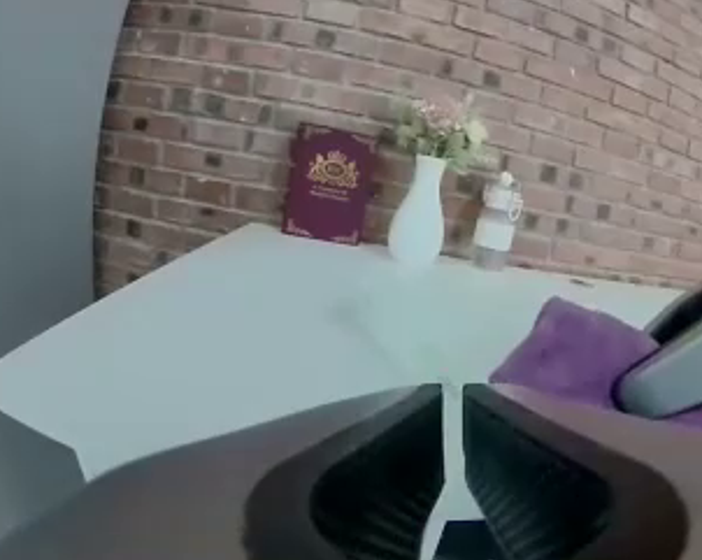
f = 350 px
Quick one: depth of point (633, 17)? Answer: approximately 52.5 cm
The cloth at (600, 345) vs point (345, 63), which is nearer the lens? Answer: the cloth at (600, 345)
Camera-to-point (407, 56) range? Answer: approximately 63.1 cm
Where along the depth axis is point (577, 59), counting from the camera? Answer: approximately 58.7 cm
